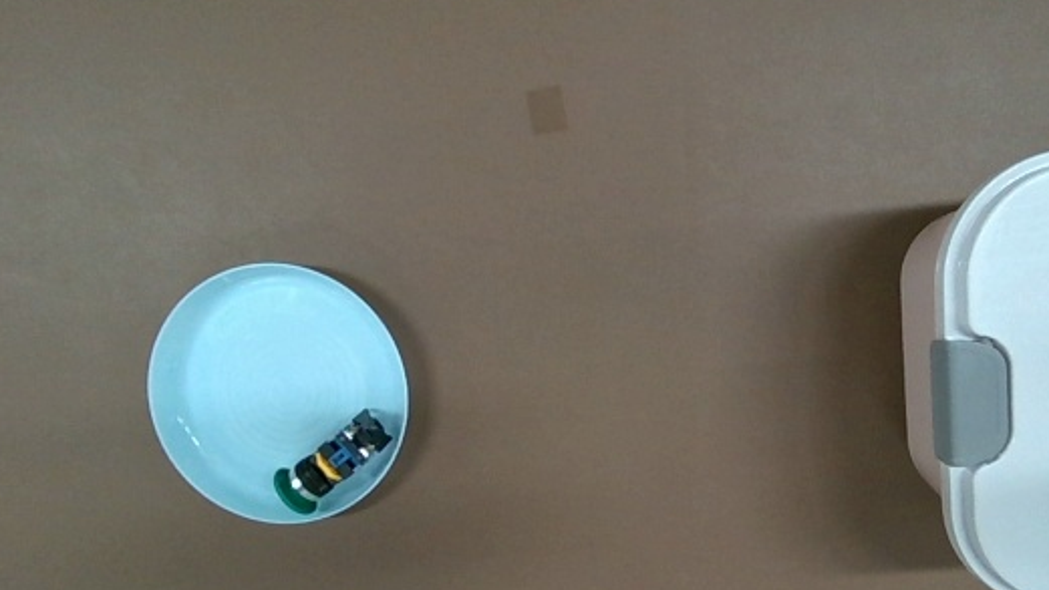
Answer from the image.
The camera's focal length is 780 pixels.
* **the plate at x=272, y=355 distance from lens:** 56 cm
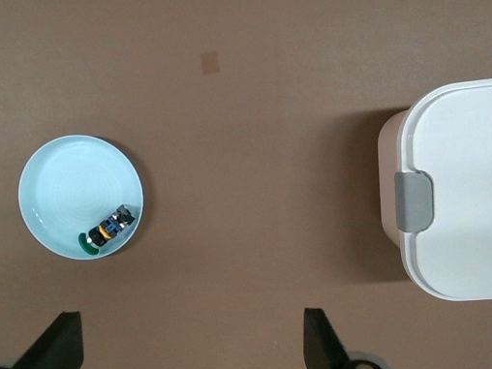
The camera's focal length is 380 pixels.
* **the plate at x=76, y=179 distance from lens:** 56 cm
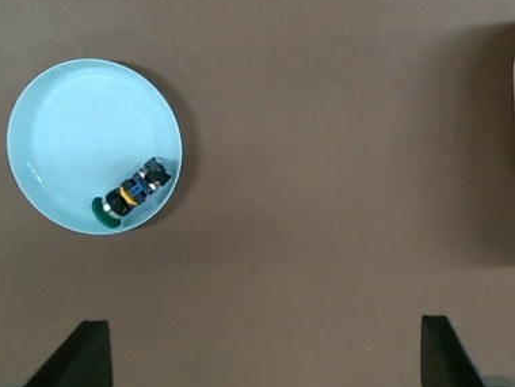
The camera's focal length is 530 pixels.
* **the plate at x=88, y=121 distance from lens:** 56 cm
